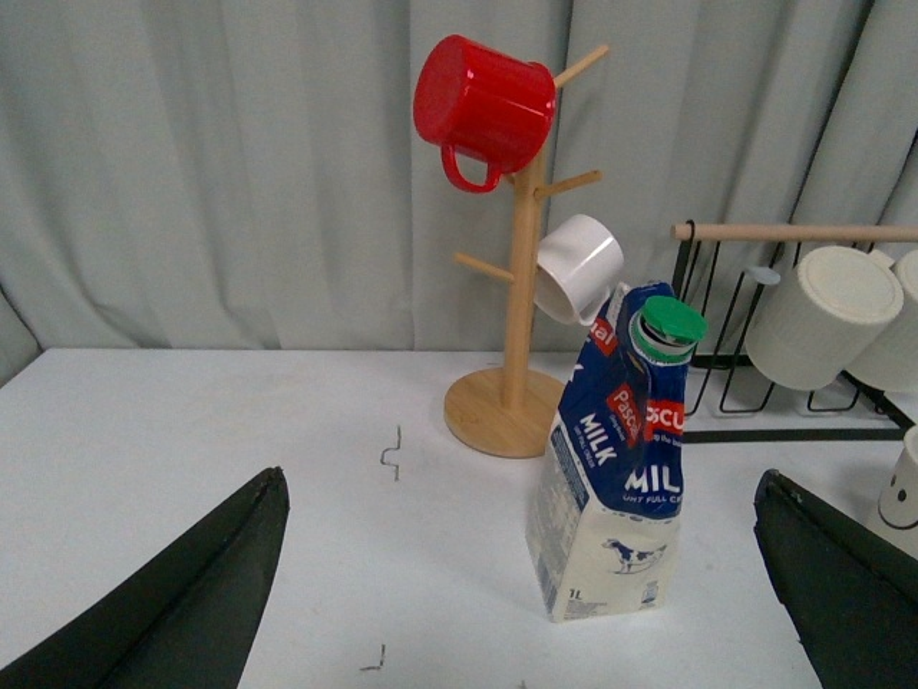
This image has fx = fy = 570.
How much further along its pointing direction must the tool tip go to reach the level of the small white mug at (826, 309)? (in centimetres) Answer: 29.7
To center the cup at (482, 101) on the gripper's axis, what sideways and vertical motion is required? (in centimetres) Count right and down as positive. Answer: 0.6, -2.9
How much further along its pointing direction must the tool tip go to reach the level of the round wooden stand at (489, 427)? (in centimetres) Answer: 33.0
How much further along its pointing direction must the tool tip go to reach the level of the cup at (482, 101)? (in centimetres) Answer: 29.7
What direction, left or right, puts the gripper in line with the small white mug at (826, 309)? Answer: right
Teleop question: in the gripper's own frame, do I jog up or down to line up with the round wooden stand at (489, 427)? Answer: down
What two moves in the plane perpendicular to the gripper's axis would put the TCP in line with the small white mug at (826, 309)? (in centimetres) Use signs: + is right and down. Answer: 26.0, 11.0
